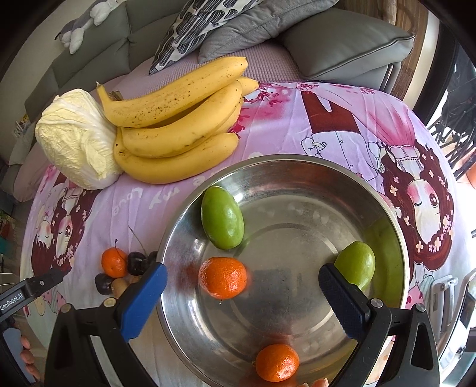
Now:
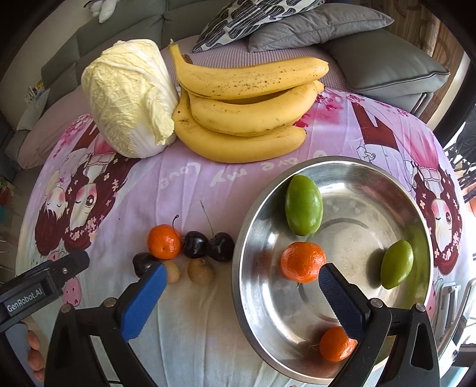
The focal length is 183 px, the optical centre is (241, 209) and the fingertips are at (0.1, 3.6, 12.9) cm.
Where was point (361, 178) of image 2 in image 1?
[297, 175]
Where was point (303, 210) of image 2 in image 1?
[215, 223]
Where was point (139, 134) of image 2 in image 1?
[87, 171]
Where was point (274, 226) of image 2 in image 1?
[199, 241]
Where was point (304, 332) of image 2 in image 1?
[241, 348]
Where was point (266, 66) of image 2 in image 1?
[175, 83]
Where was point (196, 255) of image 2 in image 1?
[137, 273]
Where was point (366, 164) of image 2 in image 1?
[302, 158]
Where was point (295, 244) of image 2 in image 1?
[210, 259]
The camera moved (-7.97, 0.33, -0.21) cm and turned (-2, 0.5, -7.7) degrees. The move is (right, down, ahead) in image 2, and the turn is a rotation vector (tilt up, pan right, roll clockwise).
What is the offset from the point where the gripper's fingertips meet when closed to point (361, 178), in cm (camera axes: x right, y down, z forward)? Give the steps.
Match in image 1: (297, 175)
Lens distortion: too large to triangulate
Depth ≈ 17.8 cm
Right of the camera ≈ 14.0 cm
Down from the camera ≈ -3.6 cm
From the fingertips = (right, down, depth) - fingertips = (14.0, -3.6, 17.8) - (0.1, 3.6, 12.9) = (13.9, -7.2, 4.9) cm
Is that point where the fingertips would close? no
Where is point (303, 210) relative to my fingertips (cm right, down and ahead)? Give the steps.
Match in image 1: (215, 223)
Lens distortion: small
With the camera's turn undone = (215, 223) rotated by (2, -0.5, 7.7) degrees = (212, 213)
Parallax in x = 212 - 303 = -91 px
Pixels from centre = 212 - 241 = -29 px
Depth = (focal length * move right - pixels from centre * move ahead) / parallax = (183 * (-7.97) - (-29) * (-0.21)) / (-91) = (-1458.51 - 6.09) / (-91) = -1464.6 / (-91) = 16.1 cm
Right of the camera ≈ 5.8 cm
Down from the camera ≈ 0.1 cm
From the fingertips = (right, down, depth) - fingertips = (5.8, 0.1, 16.1) - (0.1, 3.6, 12.9) = (5.7, -3.5, 3.2) cm
Is that point where the fingertips would close? no
